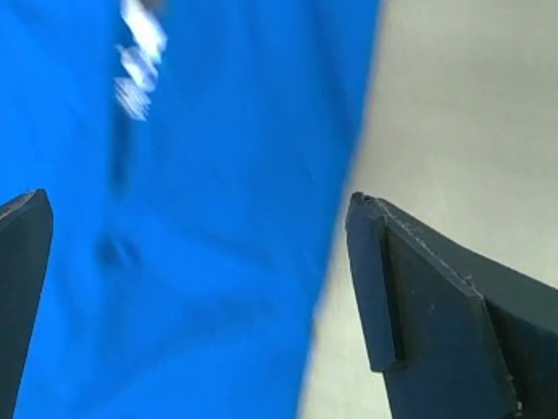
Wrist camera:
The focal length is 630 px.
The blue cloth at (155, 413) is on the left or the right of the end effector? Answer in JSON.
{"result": "left"}
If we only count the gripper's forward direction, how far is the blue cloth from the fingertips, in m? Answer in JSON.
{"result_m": 0.016}
